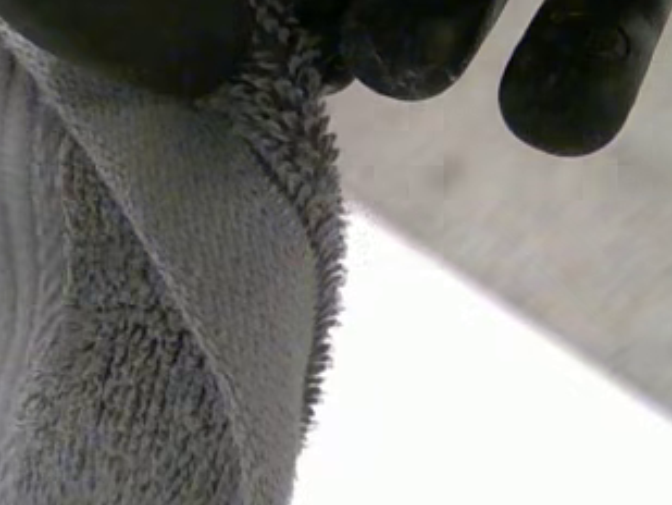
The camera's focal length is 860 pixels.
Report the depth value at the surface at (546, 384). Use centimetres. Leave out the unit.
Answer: 64.6
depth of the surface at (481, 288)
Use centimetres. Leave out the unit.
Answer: 73.0
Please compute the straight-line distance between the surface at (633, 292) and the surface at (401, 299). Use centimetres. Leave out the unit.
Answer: 18.2
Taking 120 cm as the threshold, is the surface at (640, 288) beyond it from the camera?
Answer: No.
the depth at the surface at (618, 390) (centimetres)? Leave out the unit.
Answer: 68.4
